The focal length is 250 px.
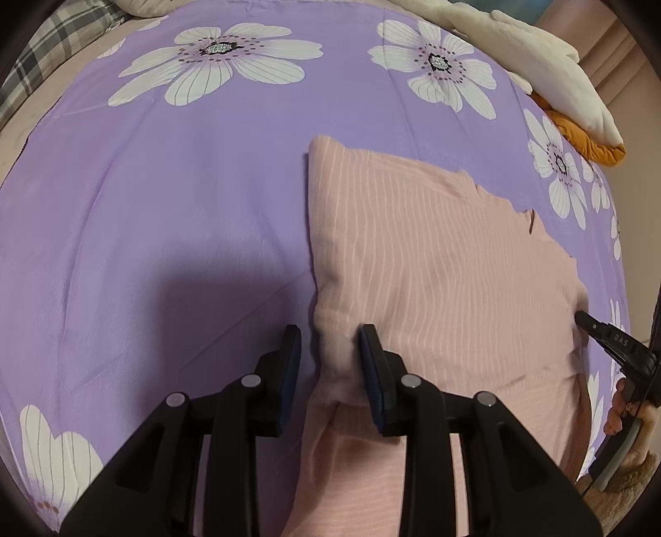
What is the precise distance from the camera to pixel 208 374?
0.321 feet

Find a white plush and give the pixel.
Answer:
(549, 70)

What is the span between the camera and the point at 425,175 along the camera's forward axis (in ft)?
0.581

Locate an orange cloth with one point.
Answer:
(590,142)

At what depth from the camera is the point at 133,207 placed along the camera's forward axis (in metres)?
0.111

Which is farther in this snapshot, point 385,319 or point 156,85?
point 156,85

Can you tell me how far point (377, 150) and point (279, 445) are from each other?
0.662 ft

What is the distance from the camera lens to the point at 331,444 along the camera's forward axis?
9.6cm

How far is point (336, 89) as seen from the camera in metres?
0.200

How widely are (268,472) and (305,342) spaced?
6.8 centimetres

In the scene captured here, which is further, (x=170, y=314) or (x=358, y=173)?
(x=358, y=173)

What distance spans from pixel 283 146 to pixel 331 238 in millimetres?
80

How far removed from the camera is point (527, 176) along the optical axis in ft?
0.848

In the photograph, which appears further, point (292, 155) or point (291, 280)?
point (292, 155)

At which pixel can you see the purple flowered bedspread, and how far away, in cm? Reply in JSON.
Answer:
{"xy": [186, 207], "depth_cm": 12.1}

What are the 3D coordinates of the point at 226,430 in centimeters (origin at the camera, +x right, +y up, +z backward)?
(-2.8, -4.3, -5.4)

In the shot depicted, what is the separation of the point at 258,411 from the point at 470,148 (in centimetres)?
29.7

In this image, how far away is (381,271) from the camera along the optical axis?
13.1 cm

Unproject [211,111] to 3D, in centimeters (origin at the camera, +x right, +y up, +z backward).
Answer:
(-9.0, 12.0, -14.9)

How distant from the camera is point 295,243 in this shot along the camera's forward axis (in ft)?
0.432
